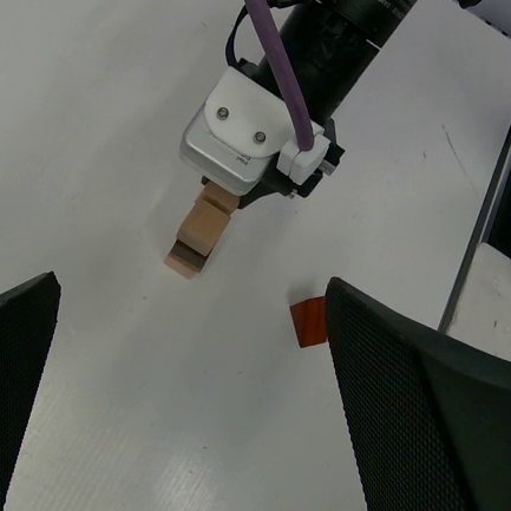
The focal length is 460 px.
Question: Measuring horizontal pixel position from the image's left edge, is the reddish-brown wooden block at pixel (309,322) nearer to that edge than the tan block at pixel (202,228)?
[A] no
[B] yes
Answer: A

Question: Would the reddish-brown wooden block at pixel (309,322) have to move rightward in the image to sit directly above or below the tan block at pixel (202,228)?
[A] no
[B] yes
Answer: A

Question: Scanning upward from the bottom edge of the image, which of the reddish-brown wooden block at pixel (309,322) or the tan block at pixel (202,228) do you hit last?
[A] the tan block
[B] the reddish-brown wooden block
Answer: A

